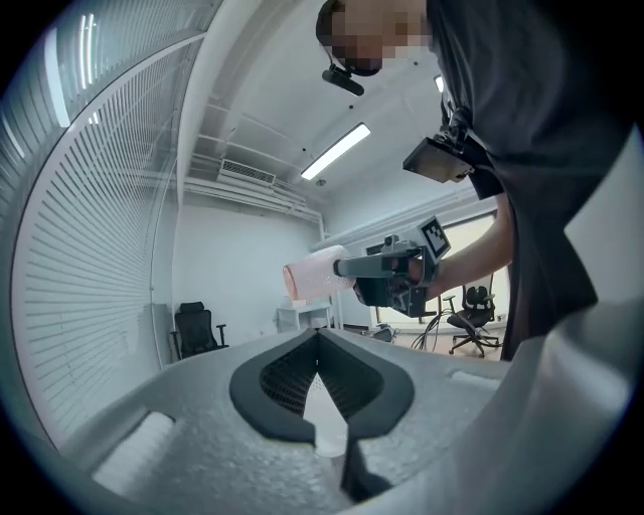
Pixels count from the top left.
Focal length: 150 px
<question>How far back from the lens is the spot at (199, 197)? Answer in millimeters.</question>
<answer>about 2267 millimeters</answer>
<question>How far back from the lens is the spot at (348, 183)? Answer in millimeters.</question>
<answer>about 3458 millimeters</answer>
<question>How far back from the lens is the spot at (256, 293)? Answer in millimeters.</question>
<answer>about 2653 millimeters</answer>
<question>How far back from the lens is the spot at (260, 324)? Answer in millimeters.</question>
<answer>about 2552 millimeters</answer>
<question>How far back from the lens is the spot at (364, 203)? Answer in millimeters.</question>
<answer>about 3167 millimeters</answer>
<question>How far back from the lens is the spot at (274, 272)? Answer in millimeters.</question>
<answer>about 3015 millimeters</answer>
